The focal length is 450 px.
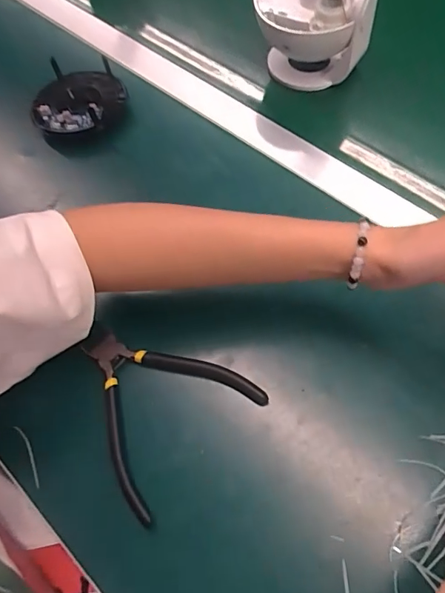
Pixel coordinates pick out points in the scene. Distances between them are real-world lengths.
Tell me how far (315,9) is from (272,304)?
0.291 metres

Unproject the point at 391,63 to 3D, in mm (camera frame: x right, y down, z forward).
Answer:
(255, -352, 663)

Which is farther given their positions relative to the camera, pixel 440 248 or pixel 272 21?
pixel 272 21

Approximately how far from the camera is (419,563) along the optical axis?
0.917 feet

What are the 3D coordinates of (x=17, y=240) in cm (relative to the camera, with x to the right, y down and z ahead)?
(-12.4, -3.4, 27.7)

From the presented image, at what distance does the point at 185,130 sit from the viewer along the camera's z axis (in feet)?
1.558

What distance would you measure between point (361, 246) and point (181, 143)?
28.3 centimetres

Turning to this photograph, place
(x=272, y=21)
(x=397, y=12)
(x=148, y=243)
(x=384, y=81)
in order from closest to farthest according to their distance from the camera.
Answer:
1. (x=148, y=243)
2. (x=272, y=21)
3. (x=397, y=12)
4. (x=384, y=81)

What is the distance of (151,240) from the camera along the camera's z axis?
11.73 inches

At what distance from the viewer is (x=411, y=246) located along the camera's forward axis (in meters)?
0.249

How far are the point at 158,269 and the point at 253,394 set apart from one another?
0.376 ft

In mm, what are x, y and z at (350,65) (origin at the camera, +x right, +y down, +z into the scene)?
(136, -245, 467)

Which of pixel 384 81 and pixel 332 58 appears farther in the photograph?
pixel 384 81

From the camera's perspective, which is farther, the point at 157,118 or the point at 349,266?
the point at 157,118

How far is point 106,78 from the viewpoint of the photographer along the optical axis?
0.492m

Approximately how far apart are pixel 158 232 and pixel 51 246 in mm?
66

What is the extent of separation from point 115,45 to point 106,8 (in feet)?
0.754

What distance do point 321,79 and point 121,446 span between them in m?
0.422

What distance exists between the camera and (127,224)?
11.68 inches

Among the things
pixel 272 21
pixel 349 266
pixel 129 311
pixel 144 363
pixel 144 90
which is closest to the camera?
pixel 349 266

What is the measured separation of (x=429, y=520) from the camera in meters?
0.289

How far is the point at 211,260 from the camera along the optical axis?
0.990 ft

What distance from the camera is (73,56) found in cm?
59.0
